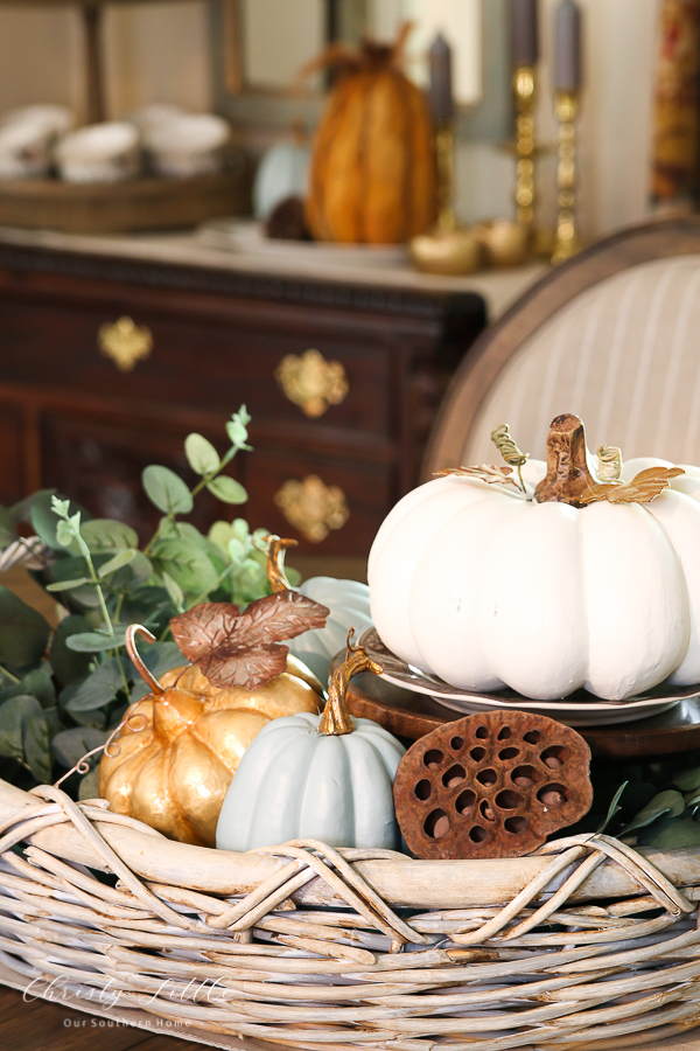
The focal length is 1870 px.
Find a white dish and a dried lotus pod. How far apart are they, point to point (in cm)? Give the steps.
White dish: at (298, 249), depth: about 242.9 cm
Dried lotus pod: at (490, 786), depth: about 104.9 cm
Offset across the image: about 52.6 cm
Depth offset = 242.9 - 104.9 = 138.0 cm
Distance = sqrt(offset across the image^2 + depth offset^2) = sqrt(52.6^2 + 138.0^2) = 147.7 cm
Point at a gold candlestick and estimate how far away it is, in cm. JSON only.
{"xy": [566, 176], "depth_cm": 237.9}
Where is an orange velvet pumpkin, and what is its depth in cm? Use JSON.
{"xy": [373, 155], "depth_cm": 241.4}
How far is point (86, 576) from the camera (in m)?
1.22
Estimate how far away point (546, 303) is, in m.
1.78
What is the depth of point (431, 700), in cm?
111.5
